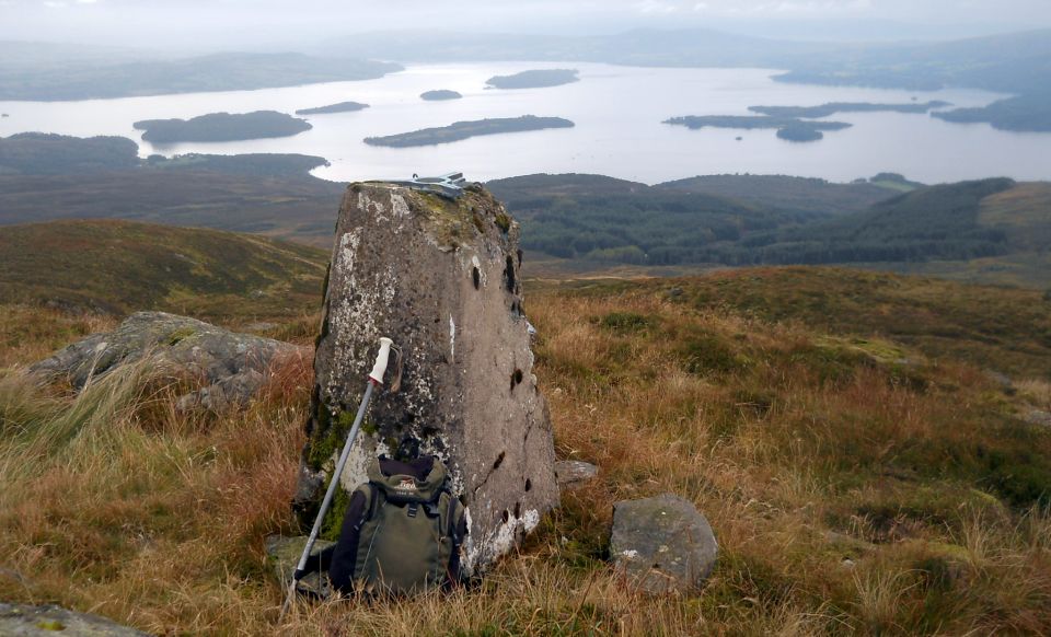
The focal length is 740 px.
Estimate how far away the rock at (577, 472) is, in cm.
533.6
